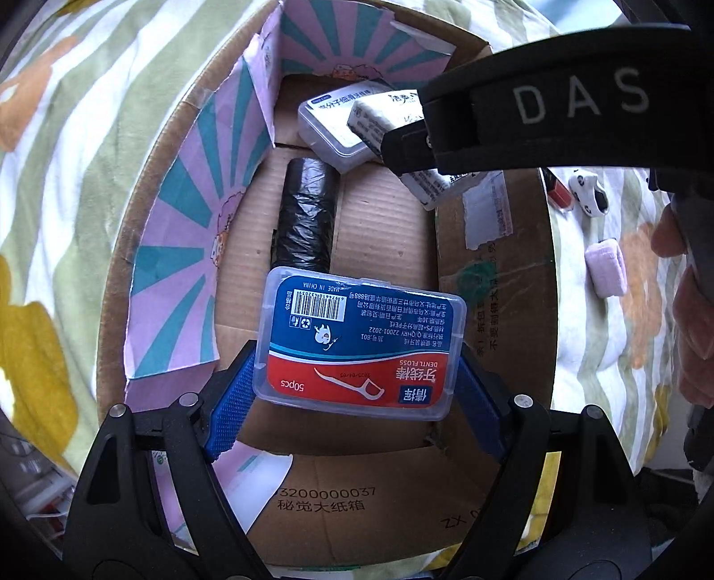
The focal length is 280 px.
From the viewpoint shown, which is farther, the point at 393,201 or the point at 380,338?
the point at 393,201

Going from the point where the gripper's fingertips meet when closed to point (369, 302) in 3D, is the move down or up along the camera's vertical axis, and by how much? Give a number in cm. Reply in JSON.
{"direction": "up", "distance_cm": 2.7}

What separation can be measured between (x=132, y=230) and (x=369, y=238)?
14.0cm

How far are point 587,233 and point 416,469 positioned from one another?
313 mm

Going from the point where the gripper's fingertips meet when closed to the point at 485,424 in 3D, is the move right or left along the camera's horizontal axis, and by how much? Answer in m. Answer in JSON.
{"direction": "right", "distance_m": 0.041}

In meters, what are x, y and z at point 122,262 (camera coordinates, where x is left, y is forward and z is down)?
(0.073, 0.063, -0.005)

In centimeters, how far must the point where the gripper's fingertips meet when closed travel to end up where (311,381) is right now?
4.7

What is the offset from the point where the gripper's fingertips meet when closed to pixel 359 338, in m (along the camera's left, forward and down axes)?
(-0.001, -0.042, -0.015)

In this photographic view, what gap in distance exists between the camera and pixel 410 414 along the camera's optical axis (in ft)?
0.295

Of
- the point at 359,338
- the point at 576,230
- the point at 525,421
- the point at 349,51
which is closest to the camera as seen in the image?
the point at 525,421

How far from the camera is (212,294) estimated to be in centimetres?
14.0

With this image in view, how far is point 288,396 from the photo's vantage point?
8.5 cm

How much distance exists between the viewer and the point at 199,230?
0.363 feet

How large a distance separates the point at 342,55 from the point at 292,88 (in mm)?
49

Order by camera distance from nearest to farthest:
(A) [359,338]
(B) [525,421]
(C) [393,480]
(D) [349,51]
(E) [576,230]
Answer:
(B) [525,421]
(A) [359,338]
(C) [393,480]
(D) [349,51]
(E) [576,230]

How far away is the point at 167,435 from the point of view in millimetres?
54

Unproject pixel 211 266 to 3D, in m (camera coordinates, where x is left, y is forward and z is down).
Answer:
(0.078, 0.134, -0.007)

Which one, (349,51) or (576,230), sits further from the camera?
(576,230)

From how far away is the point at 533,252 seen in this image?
0.330 feet

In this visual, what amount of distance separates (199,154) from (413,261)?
0.145 m

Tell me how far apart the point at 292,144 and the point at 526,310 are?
17.5 cm

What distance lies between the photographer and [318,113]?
15.9 cm

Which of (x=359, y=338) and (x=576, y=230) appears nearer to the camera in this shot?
(x=359, y=338)

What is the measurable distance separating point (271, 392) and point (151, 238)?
68 millimetres

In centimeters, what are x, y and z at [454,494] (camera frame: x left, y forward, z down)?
(-5.0, 10.2, 10.9)

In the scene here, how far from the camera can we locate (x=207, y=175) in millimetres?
107

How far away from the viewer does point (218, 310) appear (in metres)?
0.144
